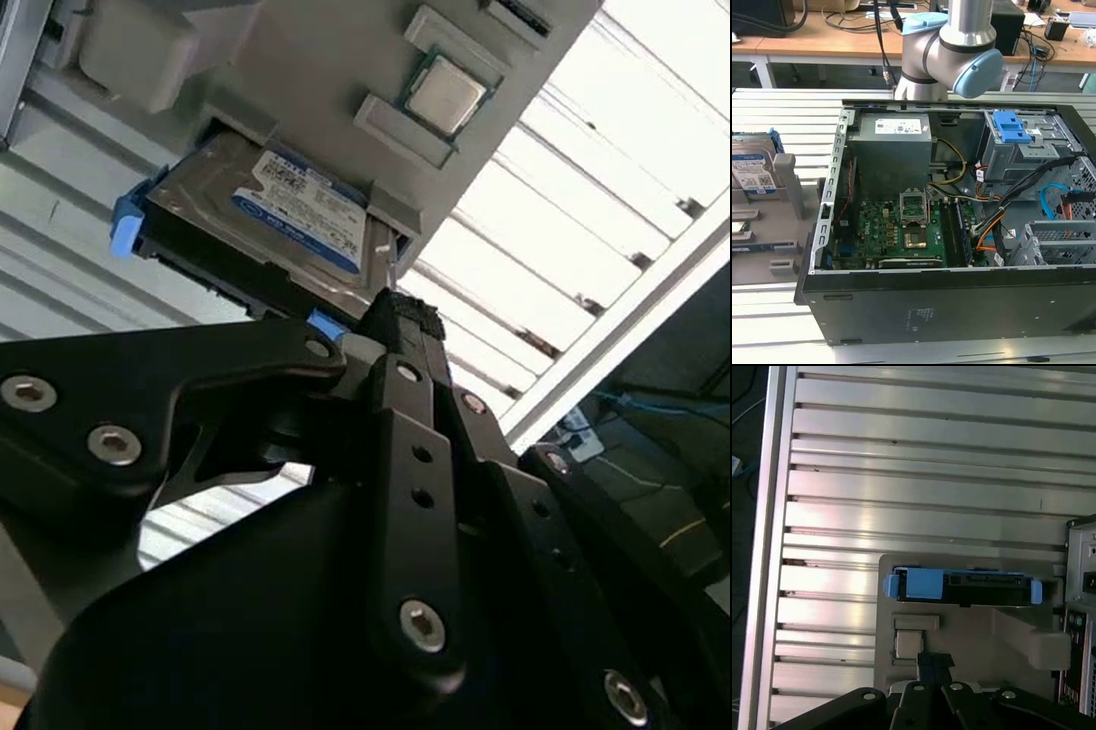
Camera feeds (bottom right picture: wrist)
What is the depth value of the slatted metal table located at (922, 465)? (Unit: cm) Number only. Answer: 38.5
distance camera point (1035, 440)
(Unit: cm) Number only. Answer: 39.1
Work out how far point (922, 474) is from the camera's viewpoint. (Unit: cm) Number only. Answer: 38.7
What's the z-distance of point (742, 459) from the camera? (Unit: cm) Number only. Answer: 121.2
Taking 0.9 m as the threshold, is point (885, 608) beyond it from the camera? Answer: Nope
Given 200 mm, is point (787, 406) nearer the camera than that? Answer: Nope
